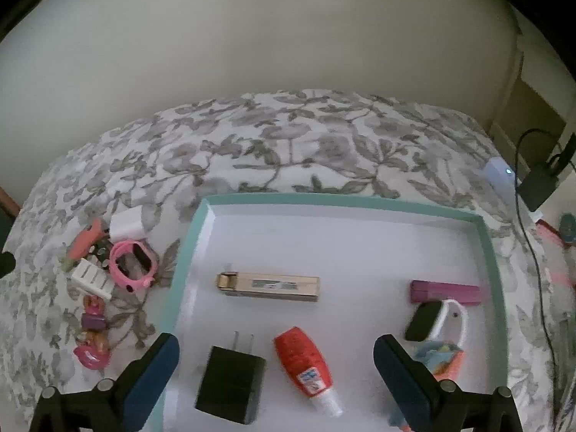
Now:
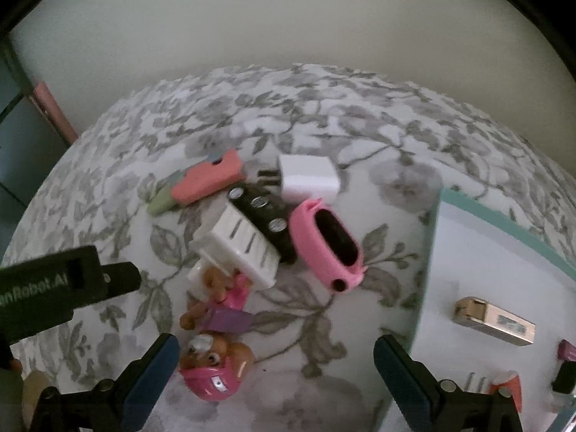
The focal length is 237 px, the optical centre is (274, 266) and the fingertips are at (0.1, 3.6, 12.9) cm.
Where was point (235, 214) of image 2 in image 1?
[86, 263]
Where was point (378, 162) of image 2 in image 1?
[180, 191]
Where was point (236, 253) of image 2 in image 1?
[85, 284]
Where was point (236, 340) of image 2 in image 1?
[103, 333]
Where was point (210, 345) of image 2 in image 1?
[85, 336]
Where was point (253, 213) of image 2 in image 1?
[100, 258]
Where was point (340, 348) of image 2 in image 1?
[151, 328]
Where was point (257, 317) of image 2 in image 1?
[113, 319]
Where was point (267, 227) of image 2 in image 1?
[103, 265]
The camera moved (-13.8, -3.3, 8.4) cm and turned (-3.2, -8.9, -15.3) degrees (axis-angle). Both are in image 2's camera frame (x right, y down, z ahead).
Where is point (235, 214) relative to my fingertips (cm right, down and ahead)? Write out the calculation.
Match in image 1: (86, 263)
Lens distortion: too large to triangulate
Estimated depth ≈ 13.7 cm
Right of the camera = (x - centre x) · depth / focal length = (235 - 274) · 13.7 / 237 = -2.3 cm
Down from the camera = (y - centre y) · depth / focal length = (214 - 266) · 13.7 / 237 = -3.0 cm
Offset = (right, down, depth) - fingertips = (-2.3, -3.0, 13.7) - (0.1, 3.6, 12.9) = (-2.4, -6.6, 0.8) cm
Is that point where the fingertips would close? no
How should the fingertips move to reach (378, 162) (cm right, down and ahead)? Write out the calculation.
Match in image 1: (180, 191)
Lens distortion: too large to triangulate
Estimated depth ≈ 18.4 cm
Right of the camera ≈ 9.4 cm
Down from the camera ≈ -9.4 cm
Offset = (right, down, depth) - fingertips = (9.4, -9.4, 18.4) - (0.1, 3.6, 12.9) = (9.3, -13.0, 5.5) cm
Is that point where the fingertips would close? no
